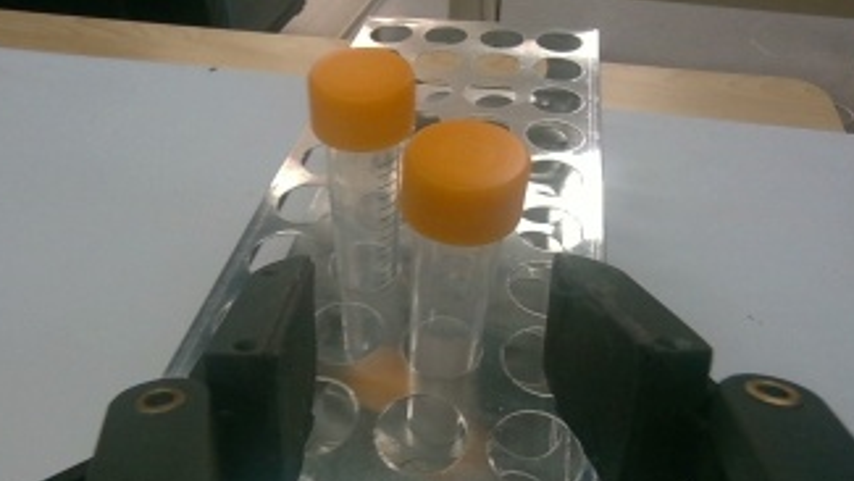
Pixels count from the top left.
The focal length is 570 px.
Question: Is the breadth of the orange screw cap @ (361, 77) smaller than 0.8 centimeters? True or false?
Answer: False

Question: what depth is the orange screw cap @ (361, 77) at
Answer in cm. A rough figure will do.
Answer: 11 centimeters

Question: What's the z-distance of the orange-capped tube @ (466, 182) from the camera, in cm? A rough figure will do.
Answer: 8 centimeters

